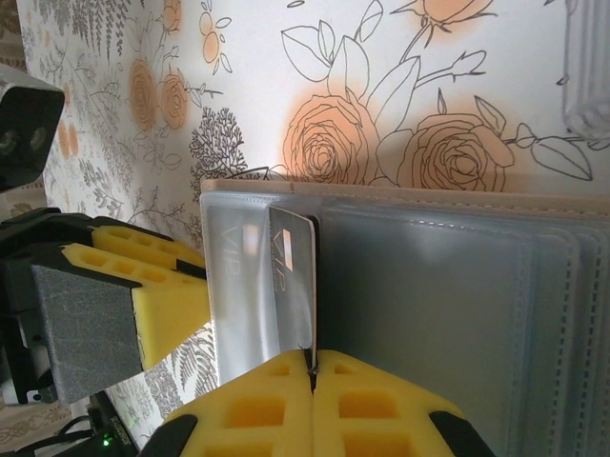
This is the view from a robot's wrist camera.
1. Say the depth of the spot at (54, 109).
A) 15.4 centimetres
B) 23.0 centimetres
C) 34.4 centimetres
A
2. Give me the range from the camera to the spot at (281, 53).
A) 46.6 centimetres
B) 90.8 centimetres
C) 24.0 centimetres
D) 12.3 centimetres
D
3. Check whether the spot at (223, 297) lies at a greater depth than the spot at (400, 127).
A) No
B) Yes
B
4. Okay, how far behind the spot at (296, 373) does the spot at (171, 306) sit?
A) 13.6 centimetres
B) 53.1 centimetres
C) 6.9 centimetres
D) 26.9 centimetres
C
